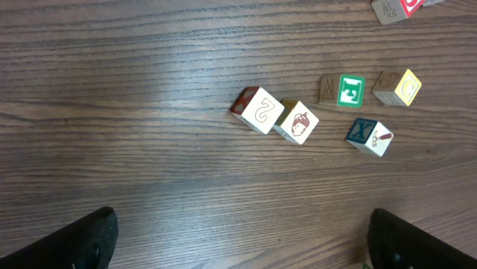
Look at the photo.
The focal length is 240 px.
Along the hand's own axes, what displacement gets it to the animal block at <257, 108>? That's 1.6 cm right, 0.2 cm up and 12.3 cm forward.
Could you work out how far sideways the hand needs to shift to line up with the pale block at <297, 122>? About 5.3 cm right.
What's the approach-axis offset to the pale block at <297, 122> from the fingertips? Close to 13.3 cm.
